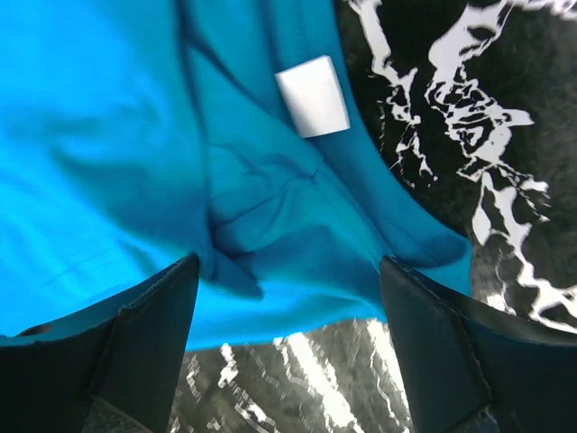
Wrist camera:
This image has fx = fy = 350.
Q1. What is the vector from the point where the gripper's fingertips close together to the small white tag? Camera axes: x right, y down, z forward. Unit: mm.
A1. (8, -67, -23)

